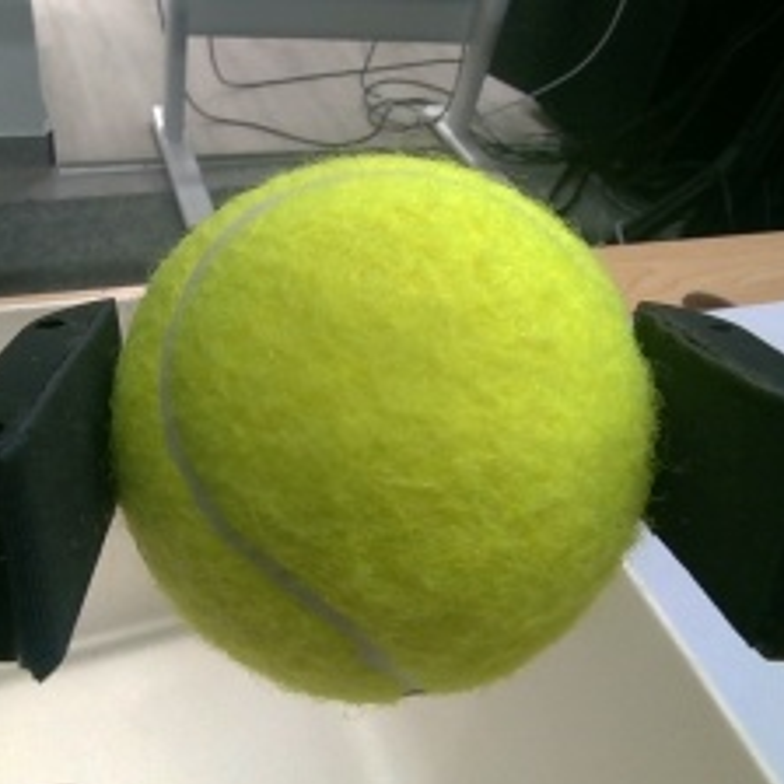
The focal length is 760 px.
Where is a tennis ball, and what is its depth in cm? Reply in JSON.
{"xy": [383, 411], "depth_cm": 8.2}
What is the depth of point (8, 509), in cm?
7.6
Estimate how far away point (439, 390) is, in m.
0.082
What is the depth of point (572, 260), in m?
0.093
